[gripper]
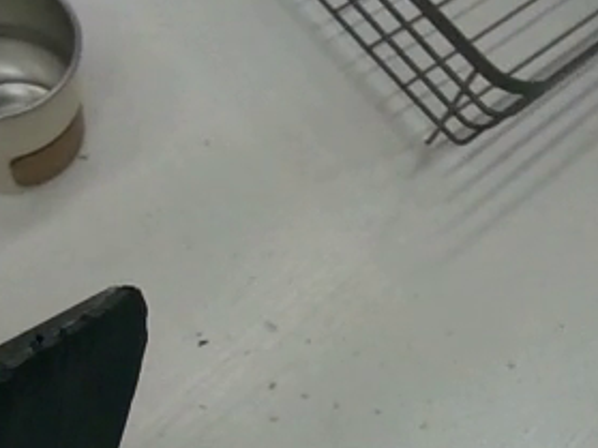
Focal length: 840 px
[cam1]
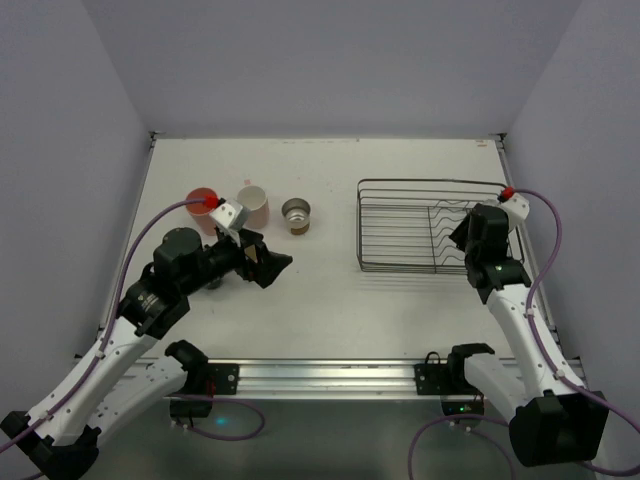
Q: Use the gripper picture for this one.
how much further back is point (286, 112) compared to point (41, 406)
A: About 34.5 centimeters.
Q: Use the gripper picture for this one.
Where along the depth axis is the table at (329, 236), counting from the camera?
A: Estimated at 44.0 centimeters.
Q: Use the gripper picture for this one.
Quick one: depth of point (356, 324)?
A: Somewhere near 42.3 centimeters.
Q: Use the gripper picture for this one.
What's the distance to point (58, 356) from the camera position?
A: Somewhere near 12.5 centimeters.
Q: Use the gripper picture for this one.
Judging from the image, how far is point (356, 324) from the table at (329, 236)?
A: They're about 4.9 centimeters apart.
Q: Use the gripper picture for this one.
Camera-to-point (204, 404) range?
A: Approximately 39.9 centimeters.
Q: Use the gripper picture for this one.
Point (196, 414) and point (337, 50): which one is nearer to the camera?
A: Point (196, 414) is nearer.
